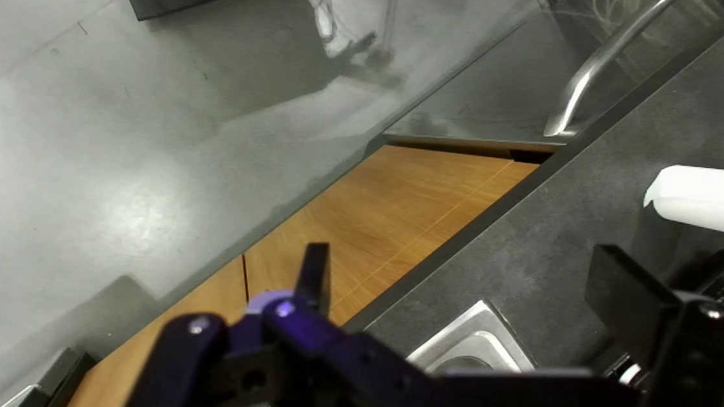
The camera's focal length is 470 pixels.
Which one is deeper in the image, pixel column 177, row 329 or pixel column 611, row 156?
pixel column 611, row 156
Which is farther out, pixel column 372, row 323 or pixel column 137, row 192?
pixel column 137, row 192
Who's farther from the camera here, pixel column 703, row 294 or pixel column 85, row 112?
pixel column 85, row 112
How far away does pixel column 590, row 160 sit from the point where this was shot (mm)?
roughly 522 mm
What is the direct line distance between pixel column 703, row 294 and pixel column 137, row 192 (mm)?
roughly 1179 mm
